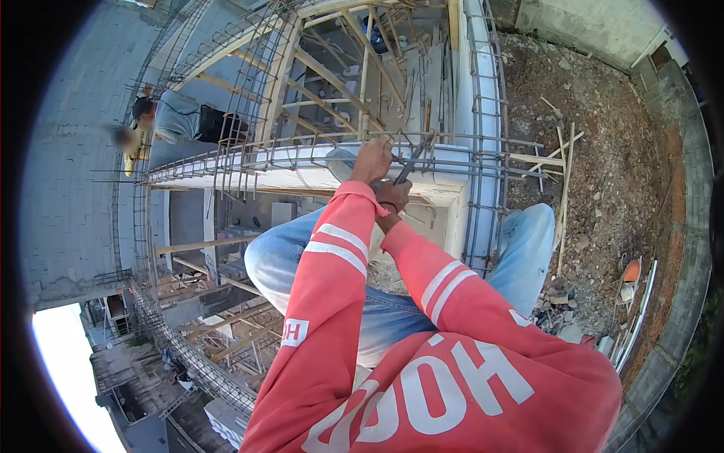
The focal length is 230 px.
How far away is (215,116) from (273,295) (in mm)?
2068

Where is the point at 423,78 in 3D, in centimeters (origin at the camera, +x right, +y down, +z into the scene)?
(97.5, -303.4, 387.2)

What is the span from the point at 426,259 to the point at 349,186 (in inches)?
7.45

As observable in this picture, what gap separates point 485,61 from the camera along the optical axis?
57.7 centimetres

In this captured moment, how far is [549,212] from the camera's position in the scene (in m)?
0.510

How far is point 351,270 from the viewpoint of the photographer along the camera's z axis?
33.1 centimetres

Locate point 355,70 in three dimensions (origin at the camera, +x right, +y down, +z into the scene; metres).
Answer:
(-0.466, -3.707, 4.491)

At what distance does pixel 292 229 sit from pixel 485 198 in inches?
20.64

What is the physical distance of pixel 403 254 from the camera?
426 mm

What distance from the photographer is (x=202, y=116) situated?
145.3cm

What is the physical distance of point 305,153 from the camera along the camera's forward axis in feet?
2.557

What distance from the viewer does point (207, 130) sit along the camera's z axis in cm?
155.4

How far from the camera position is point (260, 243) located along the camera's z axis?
38.1 centimetres

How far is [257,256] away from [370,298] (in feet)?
0.740

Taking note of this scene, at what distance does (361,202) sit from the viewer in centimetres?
39.3

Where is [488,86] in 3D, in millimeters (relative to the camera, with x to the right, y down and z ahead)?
(374, -468, 590)
